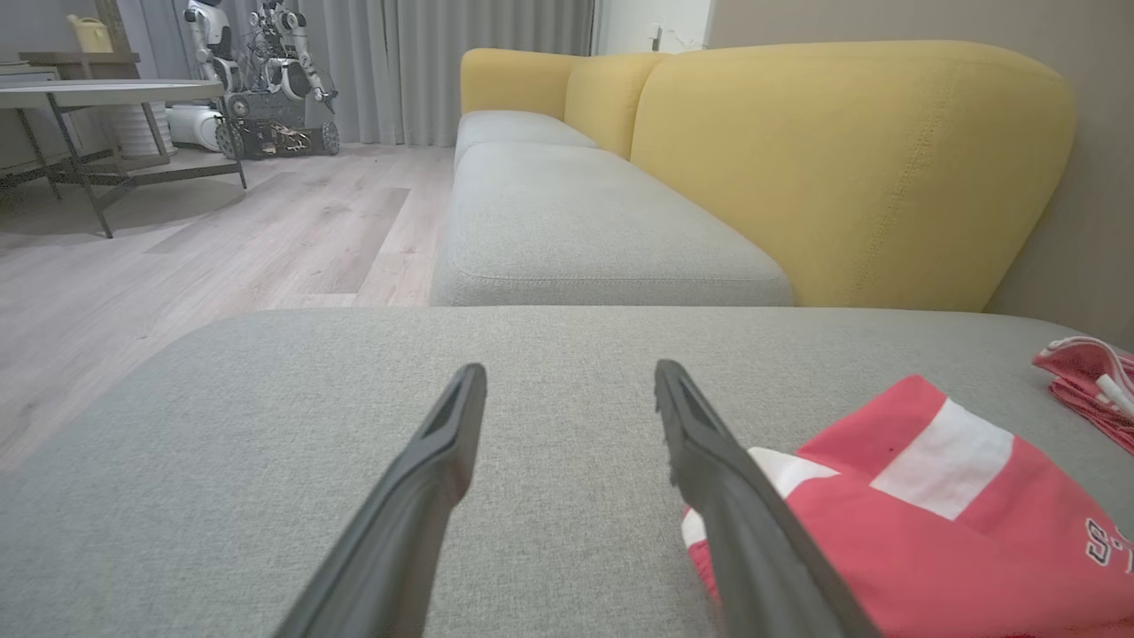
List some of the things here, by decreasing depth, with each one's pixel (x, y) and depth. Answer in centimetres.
gray curtain: [394, 65], 308.9 cm
wheeled robot: [267, 81], 261.8 cm
white ribbed basket: [128, 122], 222.8 cm
yellow and gray sofa: [897, 175], 57.2 cm
red and white cloth: [904, 487], 21.8 cm

